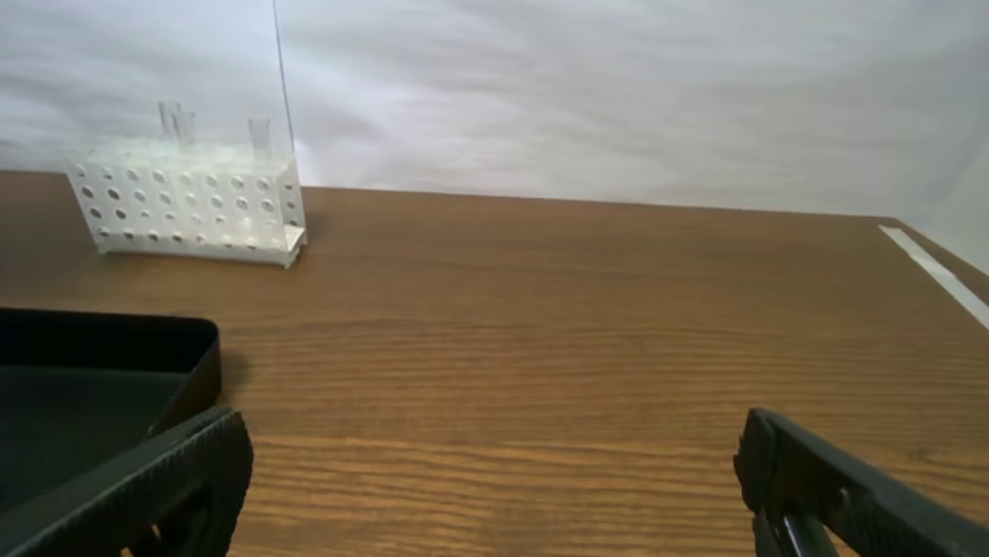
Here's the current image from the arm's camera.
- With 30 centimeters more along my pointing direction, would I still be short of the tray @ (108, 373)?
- no
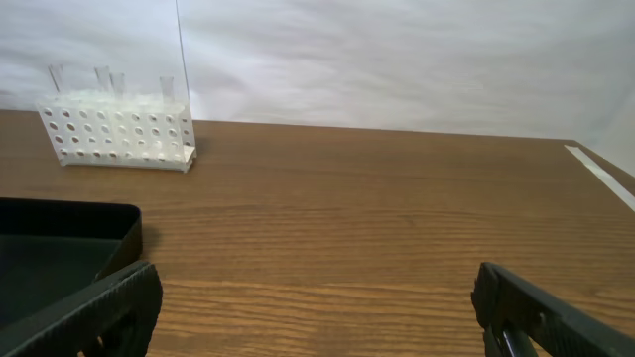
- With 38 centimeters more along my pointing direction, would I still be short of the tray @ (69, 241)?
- no
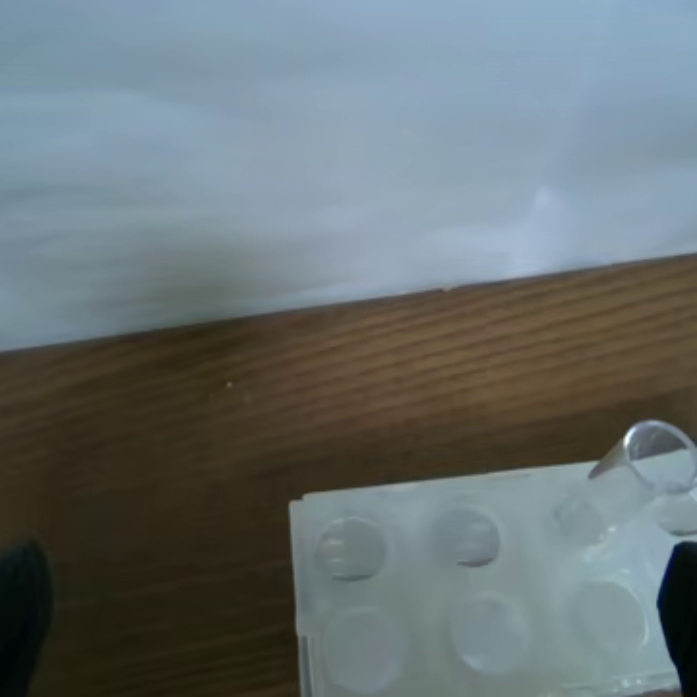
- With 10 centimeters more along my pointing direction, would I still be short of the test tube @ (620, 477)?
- no
